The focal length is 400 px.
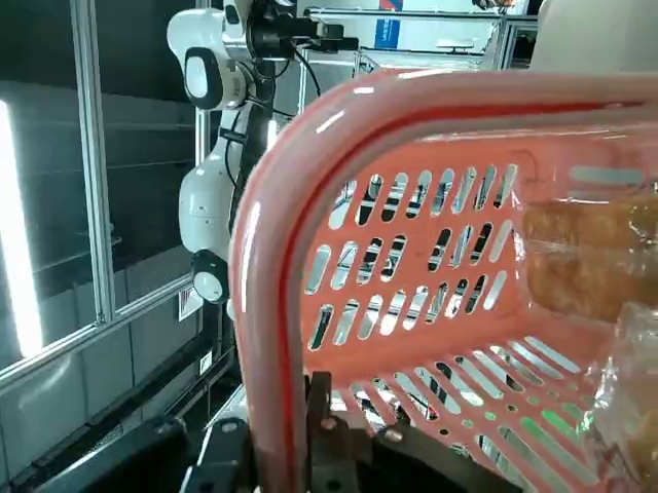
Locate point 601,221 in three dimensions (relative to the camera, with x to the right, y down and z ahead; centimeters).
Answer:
(16.7, -1.7, 24.3)

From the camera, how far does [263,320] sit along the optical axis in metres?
0.088

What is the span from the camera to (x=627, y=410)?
0.213m

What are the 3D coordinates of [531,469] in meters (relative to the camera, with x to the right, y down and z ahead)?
(0.097, 0.107, 0.191)

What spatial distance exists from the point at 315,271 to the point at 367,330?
0.202ft

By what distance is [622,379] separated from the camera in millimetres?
232

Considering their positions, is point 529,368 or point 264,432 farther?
point 529,368

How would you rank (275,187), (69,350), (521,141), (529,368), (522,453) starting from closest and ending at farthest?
(275,187)
(522,453)
(521,141)
(529,368)
(69,350)

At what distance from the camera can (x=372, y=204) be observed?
0.241m

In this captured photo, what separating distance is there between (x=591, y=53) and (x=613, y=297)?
605 millimetres

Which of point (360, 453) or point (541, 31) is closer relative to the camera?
point (360, 453)

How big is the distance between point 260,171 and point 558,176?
211 millimetres

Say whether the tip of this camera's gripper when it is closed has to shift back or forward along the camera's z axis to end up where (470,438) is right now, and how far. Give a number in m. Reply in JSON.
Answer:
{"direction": "forward", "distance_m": 0.054}

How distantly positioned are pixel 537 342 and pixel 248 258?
0.818ft

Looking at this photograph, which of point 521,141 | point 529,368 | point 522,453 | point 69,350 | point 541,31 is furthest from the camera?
point 69,350

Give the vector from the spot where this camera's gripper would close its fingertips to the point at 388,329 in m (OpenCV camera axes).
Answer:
(0.047, -0.001, 0.109)

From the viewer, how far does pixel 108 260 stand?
1226 millimetres

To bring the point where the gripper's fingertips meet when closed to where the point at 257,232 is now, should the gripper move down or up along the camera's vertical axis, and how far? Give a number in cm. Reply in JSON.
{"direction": "up", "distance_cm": 5.8}

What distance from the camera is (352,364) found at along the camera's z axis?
0.259 m

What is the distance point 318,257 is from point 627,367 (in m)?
0.199

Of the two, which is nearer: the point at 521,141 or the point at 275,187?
the point at 275,187

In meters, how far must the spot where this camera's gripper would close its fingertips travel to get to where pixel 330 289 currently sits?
0.090

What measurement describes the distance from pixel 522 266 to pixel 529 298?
0.084 ft

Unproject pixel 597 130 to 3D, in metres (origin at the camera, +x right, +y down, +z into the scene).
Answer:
(0.064, -0.028, 0.094)

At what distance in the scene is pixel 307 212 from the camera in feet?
0.275

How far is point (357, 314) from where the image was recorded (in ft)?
0.842

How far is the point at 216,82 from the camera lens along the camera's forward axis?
81.9cm
